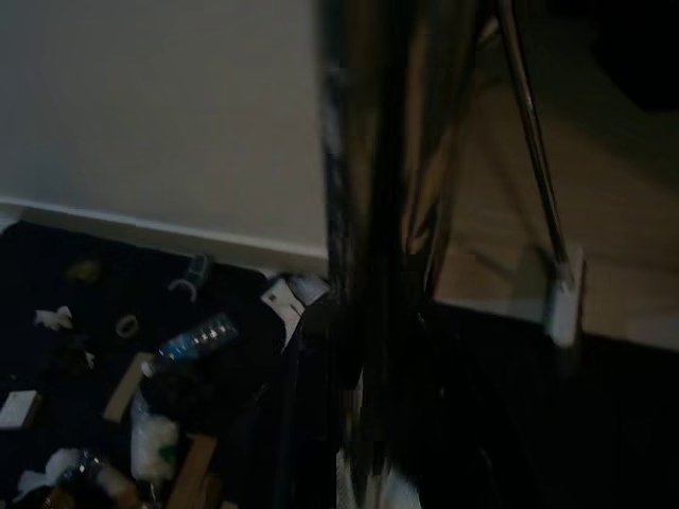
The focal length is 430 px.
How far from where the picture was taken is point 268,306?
83.4cm

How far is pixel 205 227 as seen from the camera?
2.847 feet

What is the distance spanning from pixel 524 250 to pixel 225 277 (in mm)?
601

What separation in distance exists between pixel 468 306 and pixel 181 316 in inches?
21.80

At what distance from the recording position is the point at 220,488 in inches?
25.76

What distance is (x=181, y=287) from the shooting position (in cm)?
88.3

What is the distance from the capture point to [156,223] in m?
0.91

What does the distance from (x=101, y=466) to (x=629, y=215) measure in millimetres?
1052

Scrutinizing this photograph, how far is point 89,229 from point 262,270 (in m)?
0.47

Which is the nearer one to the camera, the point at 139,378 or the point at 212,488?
the point at 212,488

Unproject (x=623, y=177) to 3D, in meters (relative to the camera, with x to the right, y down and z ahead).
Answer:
(0.587, -0.170, 0.881)

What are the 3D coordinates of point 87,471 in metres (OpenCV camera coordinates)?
(-0.398, 0.334, 0.674)

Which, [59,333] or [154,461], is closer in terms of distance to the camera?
[154,461]

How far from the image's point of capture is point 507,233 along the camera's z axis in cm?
85.4

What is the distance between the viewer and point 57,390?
809 mm

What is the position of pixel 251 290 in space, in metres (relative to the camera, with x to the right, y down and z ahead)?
(-0.176, 0.062, 0.866)

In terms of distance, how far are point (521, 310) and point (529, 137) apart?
0.36m

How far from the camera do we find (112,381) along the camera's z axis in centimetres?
80.1

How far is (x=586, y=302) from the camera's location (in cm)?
75.9

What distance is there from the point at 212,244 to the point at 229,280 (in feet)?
0.27
